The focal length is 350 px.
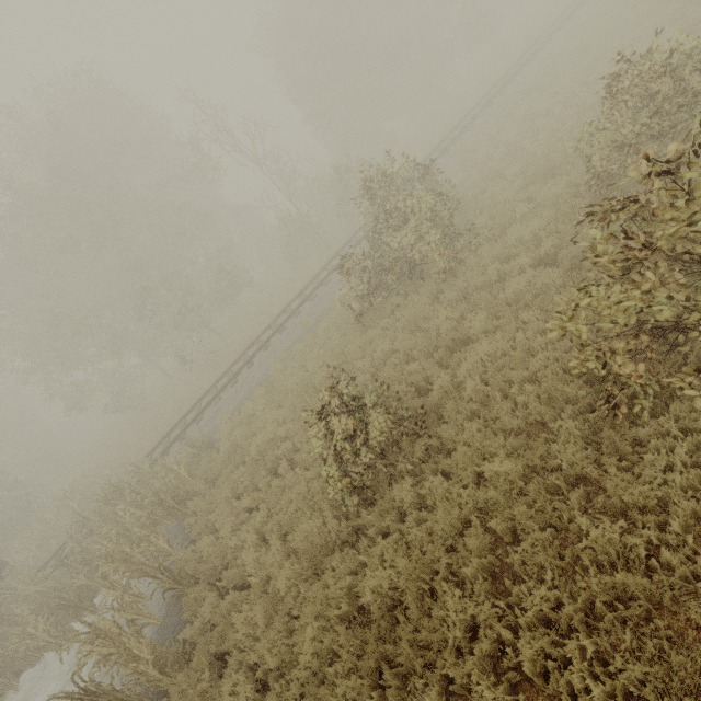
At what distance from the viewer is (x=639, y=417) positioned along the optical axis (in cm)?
486

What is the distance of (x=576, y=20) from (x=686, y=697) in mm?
28485

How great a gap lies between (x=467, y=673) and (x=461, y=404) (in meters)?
3.79

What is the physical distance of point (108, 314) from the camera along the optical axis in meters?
20.9

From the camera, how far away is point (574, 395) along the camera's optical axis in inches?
213

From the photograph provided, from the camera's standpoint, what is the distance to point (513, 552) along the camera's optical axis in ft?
15.1

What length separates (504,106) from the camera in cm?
1756

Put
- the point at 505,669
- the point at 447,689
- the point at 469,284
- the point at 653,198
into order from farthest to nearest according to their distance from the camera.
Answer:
1. the point at 469,284
2. the point at 447,689
3. the point at 505,669
4. the point at 653,198

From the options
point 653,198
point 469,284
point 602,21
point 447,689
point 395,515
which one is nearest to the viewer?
point 653,198

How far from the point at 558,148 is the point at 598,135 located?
3.33m

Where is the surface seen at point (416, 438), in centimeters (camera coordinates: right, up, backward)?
(123, -163, -649)

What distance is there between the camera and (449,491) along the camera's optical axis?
5750 mm

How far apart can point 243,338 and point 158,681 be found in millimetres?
15517

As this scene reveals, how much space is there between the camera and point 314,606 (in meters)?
5.51

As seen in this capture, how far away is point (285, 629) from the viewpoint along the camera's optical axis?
600cm

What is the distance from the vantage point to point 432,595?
506 centimetres

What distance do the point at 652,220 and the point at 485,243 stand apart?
6.44 meters

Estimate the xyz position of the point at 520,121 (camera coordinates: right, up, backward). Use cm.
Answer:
(723, 974, -1488)

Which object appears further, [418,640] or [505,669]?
[418,640]

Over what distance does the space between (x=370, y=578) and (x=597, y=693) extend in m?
2.86

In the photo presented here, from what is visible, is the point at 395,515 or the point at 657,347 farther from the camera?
the point at 395,515

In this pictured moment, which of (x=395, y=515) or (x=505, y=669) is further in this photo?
(x=395, y=515)
